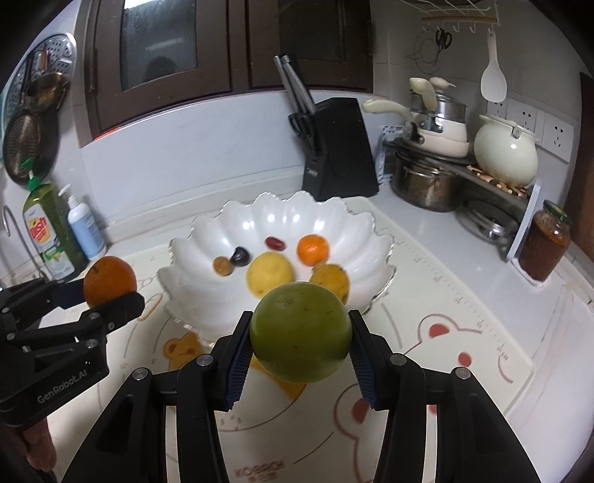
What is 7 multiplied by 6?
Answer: Seven multiplied by six is 42.
Find the distance between the green round fruit @ (300, 336) and the camera. [m] Tell me briefly.
Answer: Its depth is about 0.085 meters.
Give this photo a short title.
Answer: Grippers handling fruit in a kitchen
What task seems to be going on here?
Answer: Fruit seems to be being moved into or out of a white bowl using grippers.
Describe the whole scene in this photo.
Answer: A kitchen counter holds a white scalloped bowl with several fruits in it, sitting on a pale mat printed with cartoon animals. Two black grippers are in the foreground, one holding a green round fruit and the other an orange one. Around them are a knife block, bottles, pots on a small rack and dark wooden cabinets.
